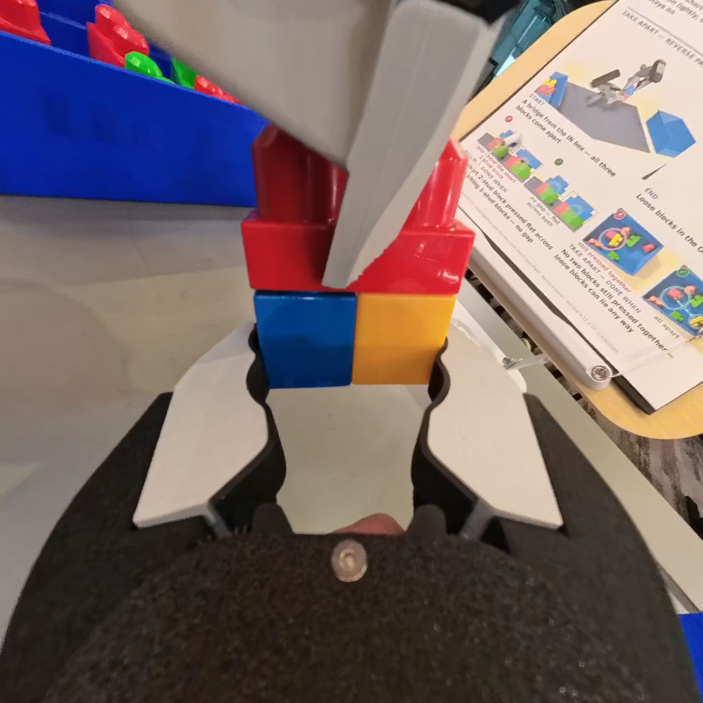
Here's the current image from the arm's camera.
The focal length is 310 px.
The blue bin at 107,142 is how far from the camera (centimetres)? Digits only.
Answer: 22.1
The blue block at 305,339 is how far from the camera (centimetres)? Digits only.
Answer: 10.3
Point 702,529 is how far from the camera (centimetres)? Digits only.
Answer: 196.4
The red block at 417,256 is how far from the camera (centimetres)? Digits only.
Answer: 8.7
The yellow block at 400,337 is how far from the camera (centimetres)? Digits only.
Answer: 10.4
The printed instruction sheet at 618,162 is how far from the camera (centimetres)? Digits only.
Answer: 25.2
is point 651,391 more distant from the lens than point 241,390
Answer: yes
